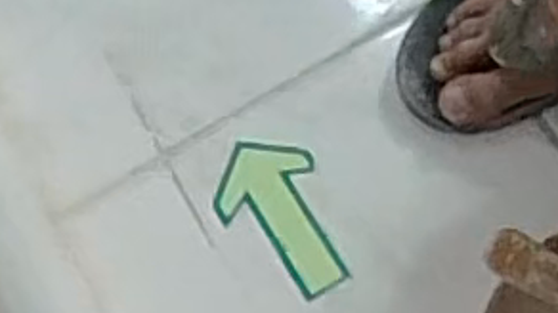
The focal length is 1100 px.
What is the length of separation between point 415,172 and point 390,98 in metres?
0.05

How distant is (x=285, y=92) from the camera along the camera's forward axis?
72.5 cm

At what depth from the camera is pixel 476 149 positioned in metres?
0.68

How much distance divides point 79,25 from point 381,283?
0.921 ft

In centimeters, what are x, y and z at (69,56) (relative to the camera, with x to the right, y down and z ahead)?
(-14.1, -6.8, 76.8)

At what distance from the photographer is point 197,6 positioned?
30.30 inches

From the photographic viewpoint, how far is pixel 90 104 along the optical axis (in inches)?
29.61

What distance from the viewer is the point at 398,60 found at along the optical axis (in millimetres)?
705

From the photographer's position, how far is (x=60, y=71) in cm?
76.7

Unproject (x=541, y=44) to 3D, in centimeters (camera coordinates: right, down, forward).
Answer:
(15.5, -6.6, 64.3)

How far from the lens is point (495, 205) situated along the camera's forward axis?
66.4 cm

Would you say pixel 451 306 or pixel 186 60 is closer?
pixel 451 306

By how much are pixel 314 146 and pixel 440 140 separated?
3.17 inches

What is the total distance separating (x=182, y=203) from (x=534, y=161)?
8.73 inches

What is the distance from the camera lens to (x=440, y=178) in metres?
0.68

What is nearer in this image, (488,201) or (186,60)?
(488,201)

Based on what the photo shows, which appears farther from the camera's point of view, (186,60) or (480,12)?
(186,60)

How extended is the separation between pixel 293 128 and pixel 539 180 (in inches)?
6.32

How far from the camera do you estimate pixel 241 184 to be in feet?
2.30

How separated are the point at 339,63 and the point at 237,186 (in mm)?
106

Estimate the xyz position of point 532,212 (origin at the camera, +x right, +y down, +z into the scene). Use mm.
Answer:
(153, 34, 658)
